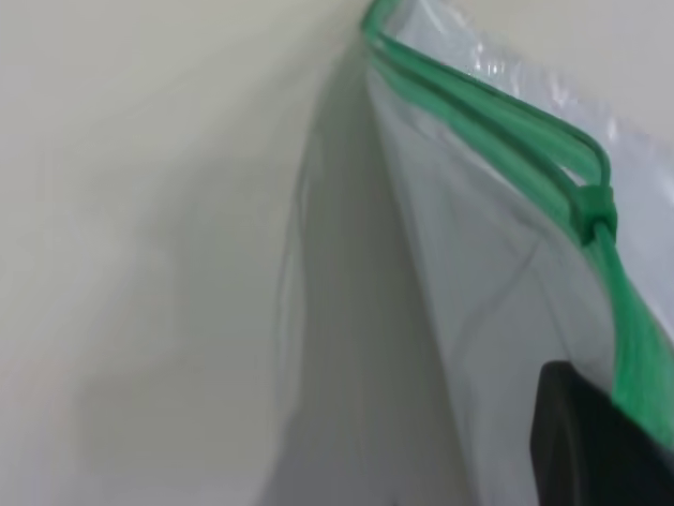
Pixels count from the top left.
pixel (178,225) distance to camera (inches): 10
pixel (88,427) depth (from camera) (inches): 8
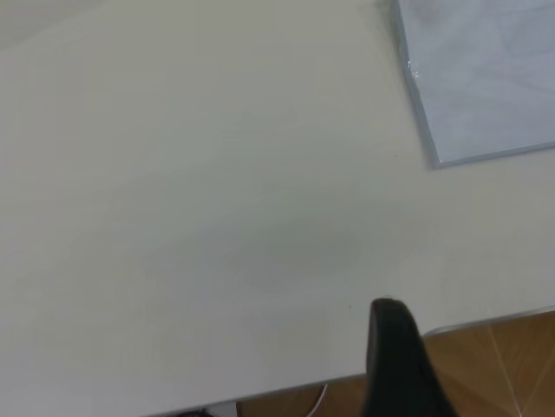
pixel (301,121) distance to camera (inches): 21
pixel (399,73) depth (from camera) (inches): 22
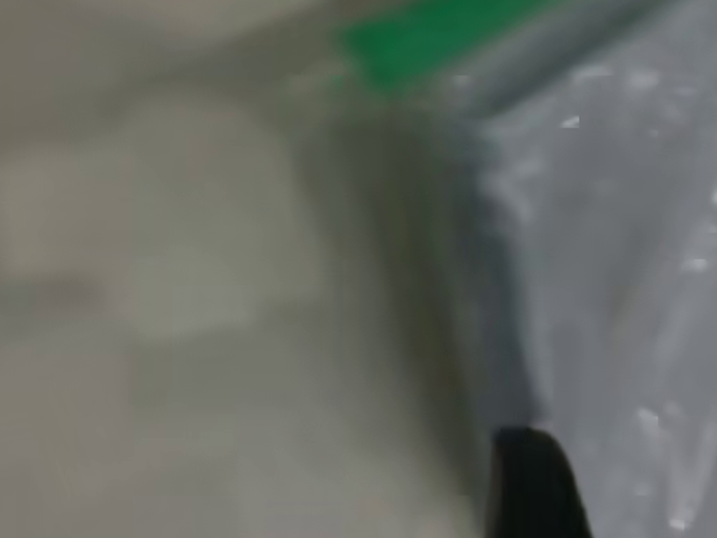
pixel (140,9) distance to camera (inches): 6
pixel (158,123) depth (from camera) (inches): 6
